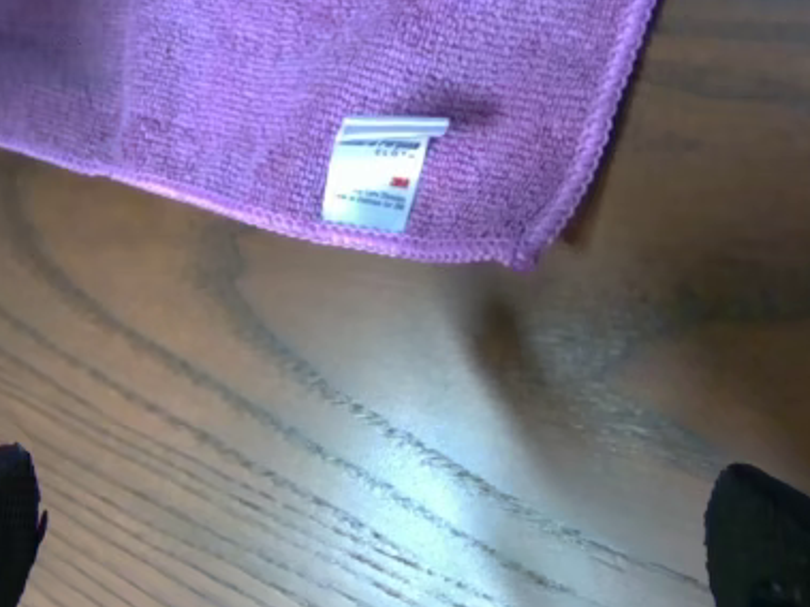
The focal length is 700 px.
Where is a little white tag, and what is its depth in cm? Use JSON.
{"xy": [379, 144], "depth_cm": 15.0}
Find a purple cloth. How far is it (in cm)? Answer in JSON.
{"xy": [146, 26], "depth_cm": 18.9}
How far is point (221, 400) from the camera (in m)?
0.180
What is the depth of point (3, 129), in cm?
20.8
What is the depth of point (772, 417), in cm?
12.2
